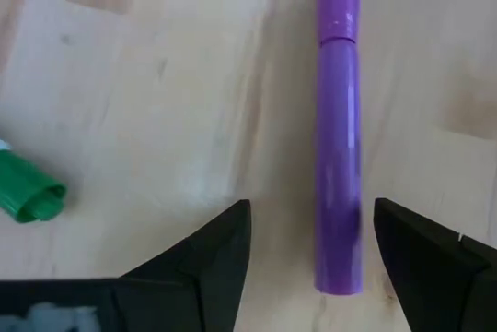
### Tell me: right or left, which direction moves the gripper toward the green-labelled marker at x=31, y=194?
Left

### Toward the purple marker at x=339, y=252: must the green-labelled marker at x=31, y=194 shift left or right in the frame?
Right

### which way vertically in the image should the gripper go to back away from the purple marker at x=339, y=252, down or up?
Up

